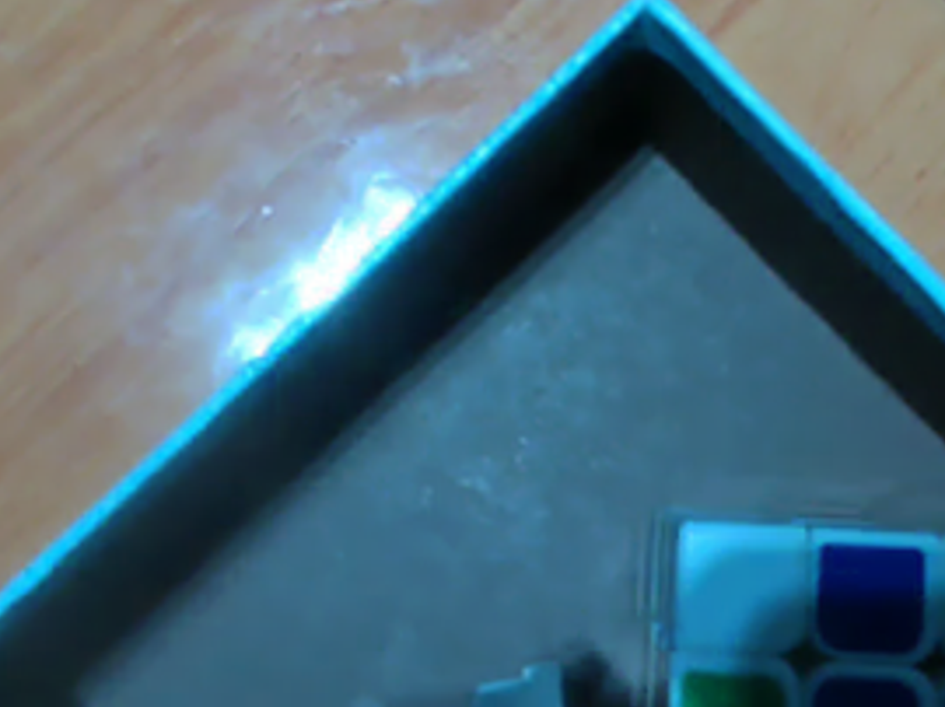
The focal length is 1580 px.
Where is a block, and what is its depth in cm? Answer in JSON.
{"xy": [740, 561], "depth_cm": 22.1}
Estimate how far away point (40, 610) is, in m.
0.220
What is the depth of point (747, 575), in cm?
22.1
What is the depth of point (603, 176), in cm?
27.9
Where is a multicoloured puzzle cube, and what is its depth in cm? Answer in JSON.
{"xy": [862, 645], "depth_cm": 22.0}
